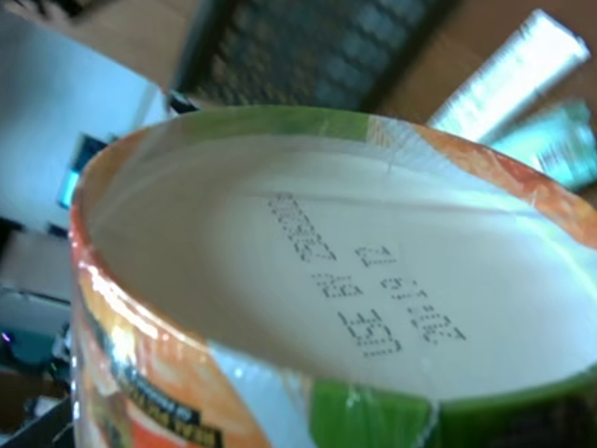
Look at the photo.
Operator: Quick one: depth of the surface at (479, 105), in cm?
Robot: 43.9 cm
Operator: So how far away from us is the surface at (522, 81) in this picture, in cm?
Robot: 40.8 cm
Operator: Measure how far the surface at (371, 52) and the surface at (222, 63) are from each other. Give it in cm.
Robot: 19.2 cm
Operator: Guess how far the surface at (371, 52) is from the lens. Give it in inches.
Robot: 23.0 in
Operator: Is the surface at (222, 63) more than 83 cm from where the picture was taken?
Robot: No
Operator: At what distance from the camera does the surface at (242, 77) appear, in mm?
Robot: 587 mm
